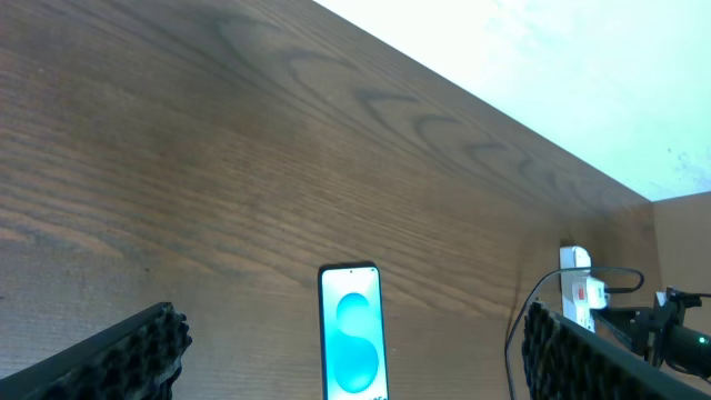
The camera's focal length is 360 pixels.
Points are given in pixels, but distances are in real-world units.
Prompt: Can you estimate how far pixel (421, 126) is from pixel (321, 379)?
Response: 348 millimeters.

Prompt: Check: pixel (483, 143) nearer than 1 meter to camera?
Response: Yes.

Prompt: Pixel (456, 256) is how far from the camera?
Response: 501 millimeters.

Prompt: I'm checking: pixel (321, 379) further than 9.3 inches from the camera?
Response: Yes.

